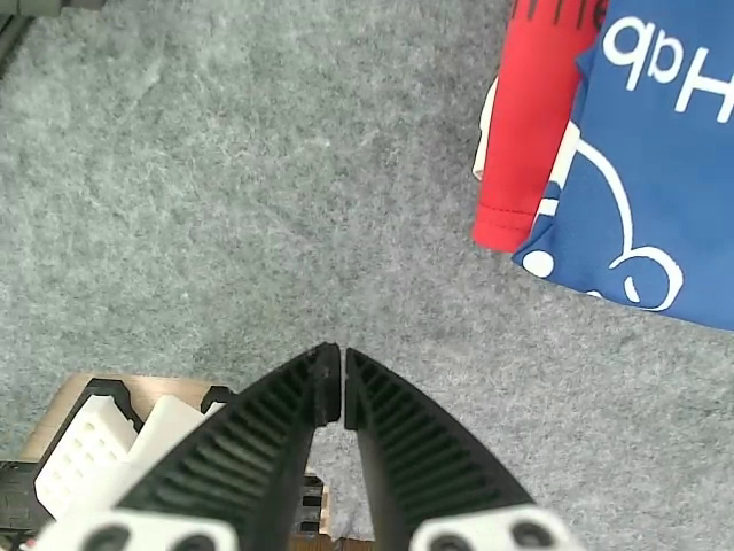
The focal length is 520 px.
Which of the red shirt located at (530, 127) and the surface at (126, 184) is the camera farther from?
surface at (126, 184)
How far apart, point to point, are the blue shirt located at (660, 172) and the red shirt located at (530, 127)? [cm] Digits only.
4.3
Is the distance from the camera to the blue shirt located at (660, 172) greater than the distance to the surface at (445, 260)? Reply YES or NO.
NO.
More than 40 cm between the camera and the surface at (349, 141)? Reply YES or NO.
NO.
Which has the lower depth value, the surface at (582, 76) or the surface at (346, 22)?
surface at (582, 76)
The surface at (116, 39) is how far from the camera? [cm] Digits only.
19.2
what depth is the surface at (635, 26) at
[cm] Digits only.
15.2
